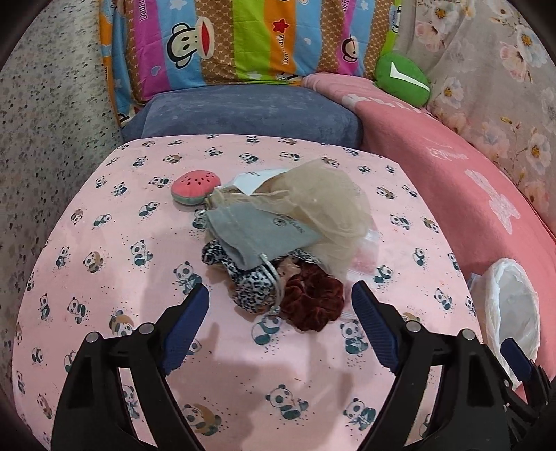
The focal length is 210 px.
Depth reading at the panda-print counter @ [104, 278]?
Approx. 18.2cm.

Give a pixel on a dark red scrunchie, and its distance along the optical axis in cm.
[313, 302], 17.6cm

